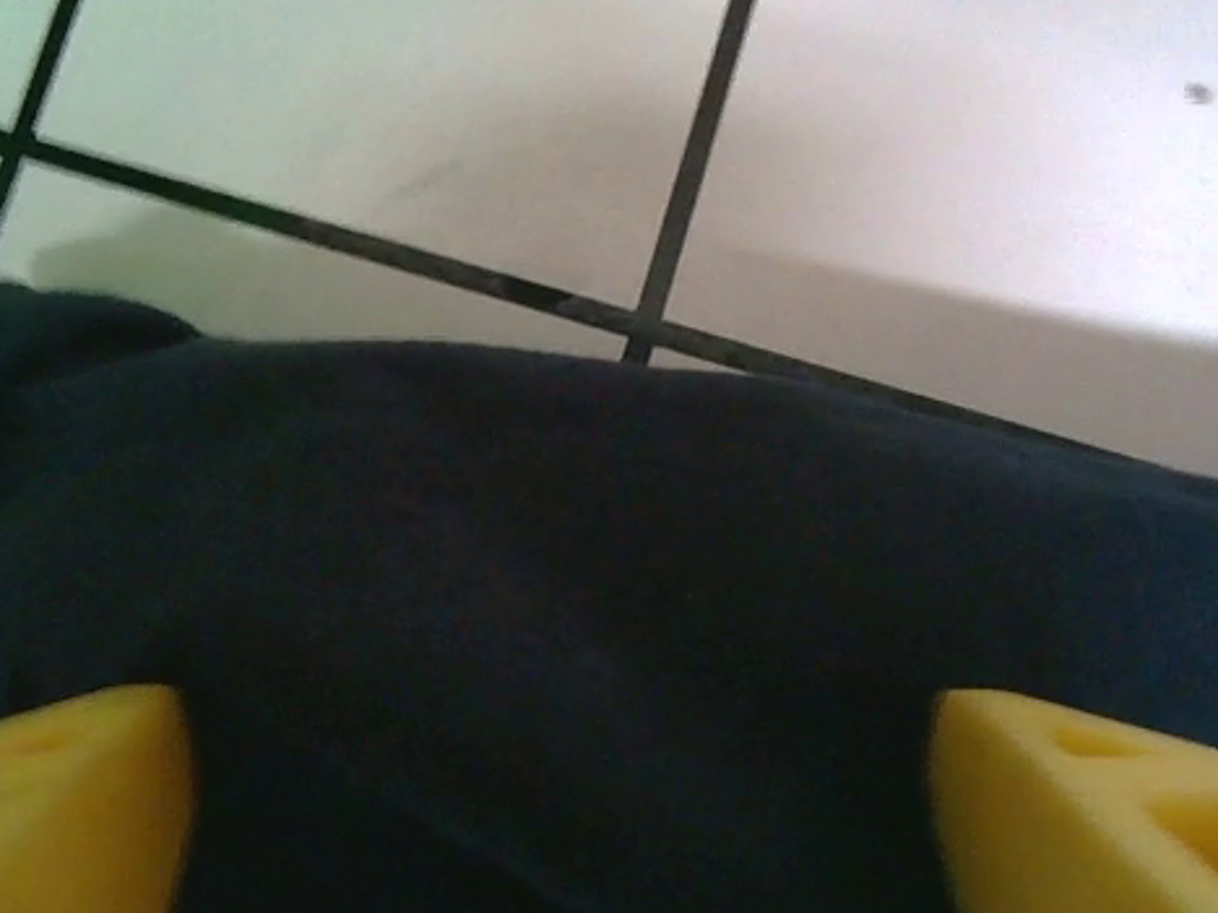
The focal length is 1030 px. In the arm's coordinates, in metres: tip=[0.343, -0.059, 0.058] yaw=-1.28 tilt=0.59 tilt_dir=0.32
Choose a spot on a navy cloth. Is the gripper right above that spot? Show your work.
Navy cloth: pixel (576, 568)
Spot straight below the gripper: (559, 739)
Offset right in the image: about 0.001 m
Offset up in the image: about 0.014 m
Image right, in the arm's axes = (cos(yaw), sin(yaw)) = (cos(-1.28), sin(-1.28)) = (0.287, -0.958)
Image up, in the arm's axes = (-sin(yaw), cos(yaw)) = (0.958, 0.287)
Move = offset right * image right + offset up * image up = 0.001 * (0.287, -0.958) + 0.014 * (0.958, 0.287) = (0.014, 0.003) m
Goal = tip + move = (0.343, -0.059) + (0.014, 0.003) = (0.357, -0.056) m
Length of the move = sqrt(0.014^2 + 0.003^2) = 0.014 m
Lined up (within 0.02 m)? 0.014 < 0.02, so yes
